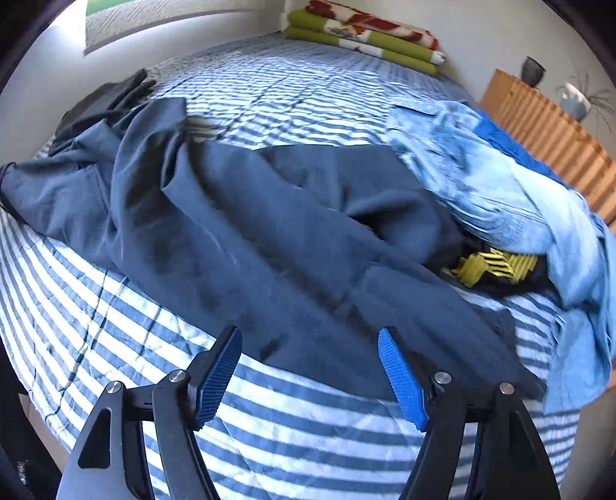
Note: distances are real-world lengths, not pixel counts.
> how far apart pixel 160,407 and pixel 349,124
0.363 metres.
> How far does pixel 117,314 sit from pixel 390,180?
0.242 metres.
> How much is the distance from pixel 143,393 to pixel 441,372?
0.106 metres.
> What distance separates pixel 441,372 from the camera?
0.068 metres.
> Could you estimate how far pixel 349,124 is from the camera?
0.296 metres.
